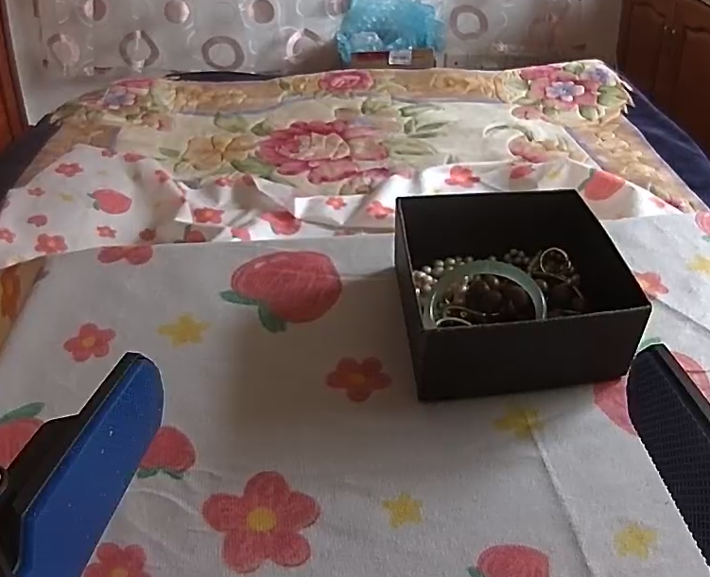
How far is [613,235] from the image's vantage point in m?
0.433

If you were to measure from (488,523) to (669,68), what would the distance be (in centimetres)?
207.0

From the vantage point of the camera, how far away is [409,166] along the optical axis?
3.611 feet

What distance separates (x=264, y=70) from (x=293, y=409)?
1.987 metres

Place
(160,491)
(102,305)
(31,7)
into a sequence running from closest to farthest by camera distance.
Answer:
(160,491) → (102,305) → (31,7)

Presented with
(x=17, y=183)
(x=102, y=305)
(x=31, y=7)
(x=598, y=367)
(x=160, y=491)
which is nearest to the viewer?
(x=160, y=491)

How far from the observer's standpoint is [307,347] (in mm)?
353

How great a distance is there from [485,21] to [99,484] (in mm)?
2229

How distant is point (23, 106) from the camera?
1.192 meters

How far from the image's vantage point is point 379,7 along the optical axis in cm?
194.8

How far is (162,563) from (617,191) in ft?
2.739

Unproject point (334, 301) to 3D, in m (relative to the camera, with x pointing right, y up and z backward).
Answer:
(-0.014, -0.009, -0.385)

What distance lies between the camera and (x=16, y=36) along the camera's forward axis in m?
1.843

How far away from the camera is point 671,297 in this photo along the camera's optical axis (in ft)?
1.214

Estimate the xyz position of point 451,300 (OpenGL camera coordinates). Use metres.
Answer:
(0.059, -0.008, -0.355)

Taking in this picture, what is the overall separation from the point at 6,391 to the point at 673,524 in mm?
383

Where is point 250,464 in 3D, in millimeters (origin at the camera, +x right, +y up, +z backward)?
(-54, -92, -289)

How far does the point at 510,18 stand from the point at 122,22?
1488 mm

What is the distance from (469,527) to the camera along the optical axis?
0.257 metres

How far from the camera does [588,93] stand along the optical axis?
4.341ft

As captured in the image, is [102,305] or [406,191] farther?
[406,191]

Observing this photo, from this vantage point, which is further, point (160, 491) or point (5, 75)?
point (5, 75)

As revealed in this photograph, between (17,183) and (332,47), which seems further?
(332,47)
